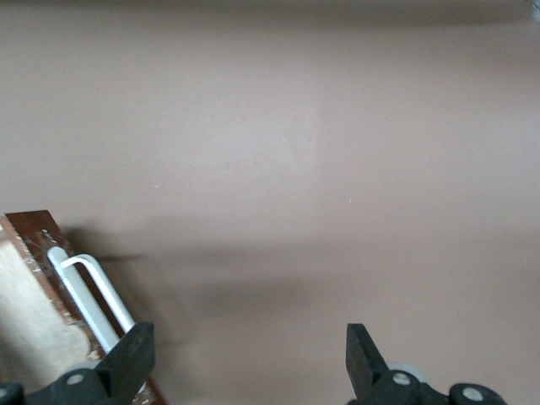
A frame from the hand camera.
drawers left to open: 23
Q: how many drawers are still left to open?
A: there are 23 drawers left to open.
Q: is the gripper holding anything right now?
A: doesn't look like it
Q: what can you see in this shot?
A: a brown wooden edge with a pale panel, a metal handle, black gripper fingers, a plain beige surface
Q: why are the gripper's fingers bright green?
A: they aren't green, the fingers are black.
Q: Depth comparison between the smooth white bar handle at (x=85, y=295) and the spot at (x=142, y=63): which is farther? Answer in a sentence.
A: Between the spot at (x=142, y=63) and the smooth white bar handle at (x=85, y=295), the one that lies farther from the camera is the spot at (x=142, y=63).
